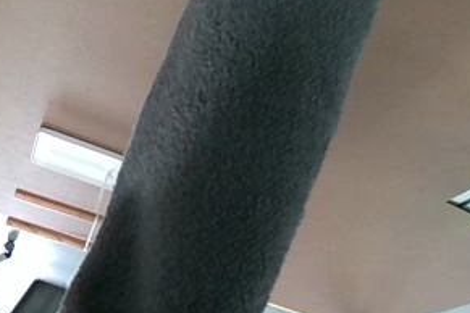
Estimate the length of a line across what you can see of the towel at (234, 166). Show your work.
True size ≈ 5.3 cm
Endpoints: (135, 126), (307, 197)
Size in the image = √((307 − 135)² + (197 − 126)²) = 186 px
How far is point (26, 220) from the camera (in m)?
1.270
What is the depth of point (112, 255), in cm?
17.1
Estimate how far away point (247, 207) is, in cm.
16.7
